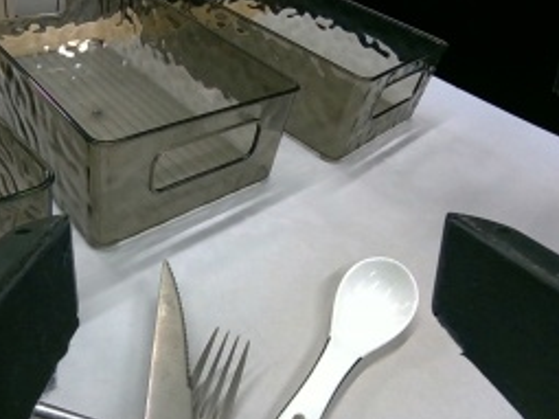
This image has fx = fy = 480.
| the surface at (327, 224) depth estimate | 0.340 m |
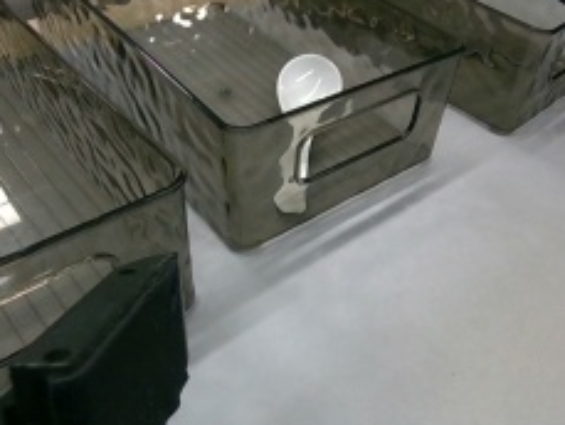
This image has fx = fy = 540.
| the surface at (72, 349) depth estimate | 0.068 m |
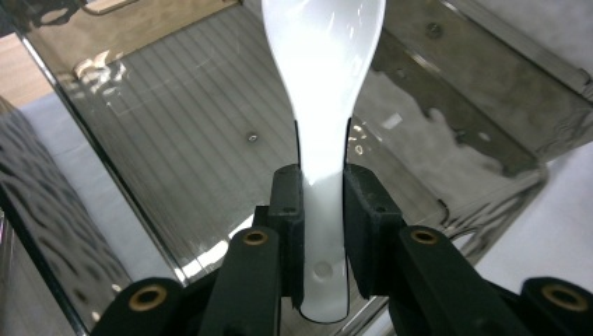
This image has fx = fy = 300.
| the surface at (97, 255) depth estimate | 0.152 m |
